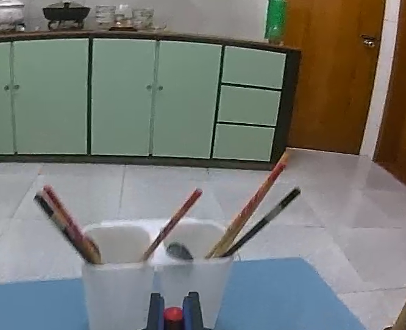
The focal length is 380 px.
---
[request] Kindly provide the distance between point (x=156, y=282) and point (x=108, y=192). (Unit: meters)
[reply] Somewhere around 1.54 meters.
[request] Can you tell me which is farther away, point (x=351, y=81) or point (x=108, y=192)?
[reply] The more distant is point (x=351, y=81).
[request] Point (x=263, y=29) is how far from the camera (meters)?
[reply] I'd estimate 2.51 meters.
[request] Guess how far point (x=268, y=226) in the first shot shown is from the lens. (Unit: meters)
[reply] The depth is 1.68 meters.
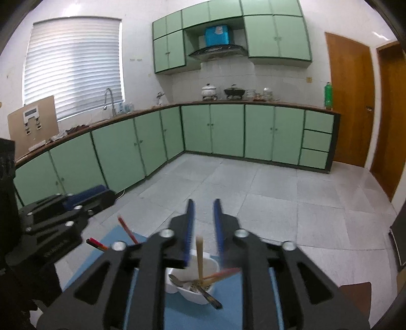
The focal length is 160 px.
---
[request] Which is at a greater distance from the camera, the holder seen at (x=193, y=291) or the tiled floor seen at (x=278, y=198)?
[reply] the tiled floor
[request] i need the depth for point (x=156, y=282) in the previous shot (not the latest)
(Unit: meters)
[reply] Its depth is about 0.33 meters.
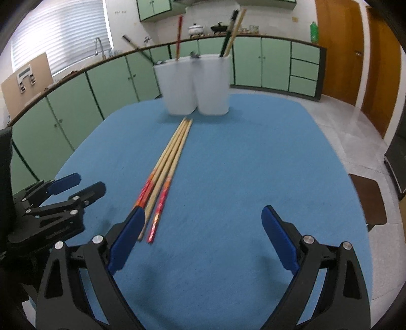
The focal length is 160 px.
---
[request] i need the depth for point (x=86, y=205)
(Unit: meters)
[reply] 0.12 meters or so.
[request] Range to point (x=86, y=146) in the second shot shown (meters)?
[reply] It's 1.04 meters away.
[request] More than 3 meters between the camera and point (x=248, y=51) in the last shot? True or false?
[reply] false
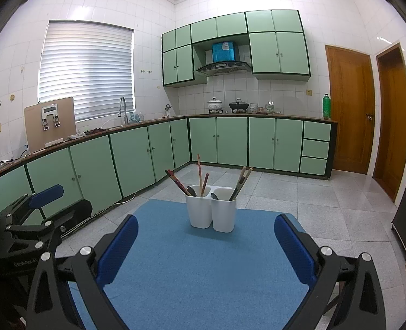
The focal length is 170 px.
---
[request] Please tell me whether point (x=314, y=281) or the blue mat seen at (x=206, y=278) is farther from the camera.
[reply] The blue mat seen at (x=206, y=278) is the farther one.
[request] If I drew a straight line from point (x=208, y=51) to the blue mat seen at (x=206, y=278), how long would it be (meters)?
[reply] It comes to 3.06 meters.
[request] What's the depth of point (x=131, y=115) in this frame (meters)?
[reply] About 2.12 meters.
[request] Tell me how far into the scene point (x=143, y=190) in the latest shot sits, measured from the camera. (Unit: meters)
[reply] 1.88 meters or so.
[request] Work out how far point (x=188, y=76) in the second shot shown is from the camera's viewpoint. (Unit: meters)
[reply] 2.37 meters from the camera.
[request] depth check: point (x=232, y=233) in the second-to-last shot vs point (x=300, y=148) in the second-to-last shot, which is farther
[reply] Point (x=300, y=148) in the second-to-last shot is the farther one.
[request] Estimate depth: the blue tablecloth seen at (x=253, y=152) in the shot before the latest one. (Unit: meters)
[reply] The depth is 0.22 meters.
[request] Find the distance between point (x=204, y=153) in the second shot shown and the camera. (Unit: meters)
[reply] 2.27 meters from the camera.
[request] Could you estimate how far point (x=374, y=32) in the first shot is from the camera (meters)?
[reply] I'd say 2.61 meters.
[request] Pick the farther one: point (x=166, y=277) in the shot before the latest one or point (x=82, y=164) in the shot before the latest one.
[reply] Point (x=82, y=164) in the shot before the latest one is the farther one.
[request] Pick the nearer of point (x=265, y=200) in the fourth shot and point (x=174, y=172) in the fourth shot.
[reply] Point (x=265, y=200) in the fourth shot is in front.
